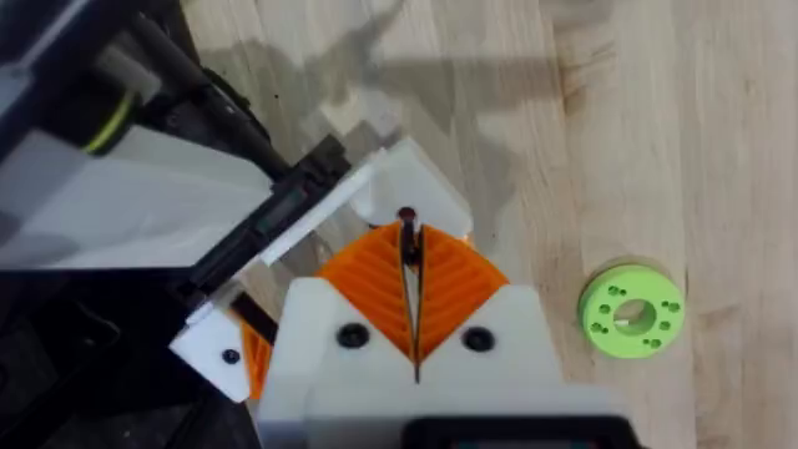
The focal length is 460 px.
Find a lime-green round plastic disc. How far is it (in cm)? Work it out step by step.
Location: (632, 337)
Edges: (580, 311), (683, 311)
Size in the image = 683 - 580 = 103 px
Actual size ~ 9.1 cm
Distance from the camera = focal length * actual size / size in the image = 460 * 9.1 / 103 = 40.6 cm
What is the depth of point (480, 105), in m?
0.381
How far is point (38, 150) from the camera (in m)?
0.113
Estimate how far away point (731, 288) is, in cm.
42.0
